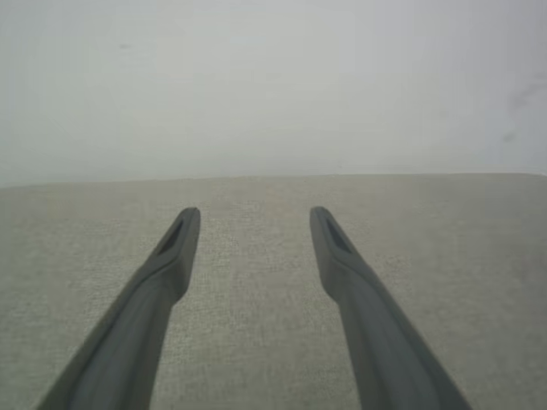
Operator: Guess how far point (37,218) is from the lens. (in mm) Answer in JSON.
Robot: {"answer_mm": 293}
Operator: Depth of point (502,53) from the viewer in mm? Answer in JSON.
Robot: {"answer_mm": 560}
Operator: depth from camera for point (337,27)
(in mm) Answer in JSON.
Robot: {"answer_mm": 472}
Operator: What is the depth value of point (183,127) in mm? Answer in JSON.
Robot: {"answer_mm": 509}
Operator: Please tell me the depth of point (130,171) as seen from the camera. (in mm) Answer in JSON.
Robot: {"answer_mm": 533}
Operator: Point (102,84) nearer to the lens than point (451,267)? Answer in JSON.
Robot: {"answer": false}
